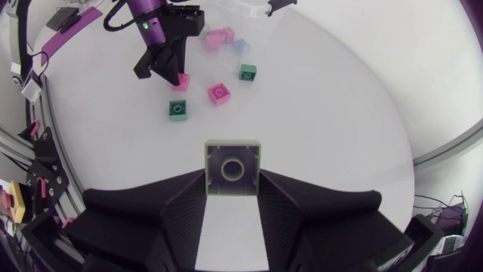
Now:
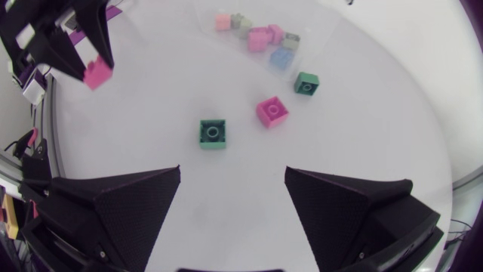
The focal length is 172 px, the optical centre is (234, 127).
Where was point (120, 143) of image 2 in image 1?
[111, 122]
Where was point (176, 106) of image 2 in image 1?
[151, 93]
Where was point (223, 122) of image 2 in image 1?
[184, 101]
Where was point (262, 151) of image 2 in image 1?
[211, 121]
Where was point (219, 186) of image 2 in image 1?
[182, 145]
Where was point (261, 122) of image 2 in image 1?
[211, 101]
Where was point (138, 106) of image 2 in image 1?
[123, 95]
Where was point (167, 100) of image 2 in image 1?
[145, 89]
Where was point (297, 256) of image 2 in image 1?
[242, 198]
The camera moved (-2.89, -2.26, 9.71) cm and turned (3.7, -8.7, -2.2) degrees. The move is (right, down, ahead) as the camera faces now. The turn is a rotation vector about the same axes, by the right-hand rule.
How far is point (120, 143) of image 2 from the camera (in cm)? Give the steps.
In image 1: (111, 122)
Lens distortion: too large to triangulate
Depth ≈ 21.3 cm
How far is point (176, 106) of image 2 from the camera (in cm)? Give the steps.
In image 1: (151, 93)
Lens distortion: too large to triangulate
Depth ≈ 24.2 cm
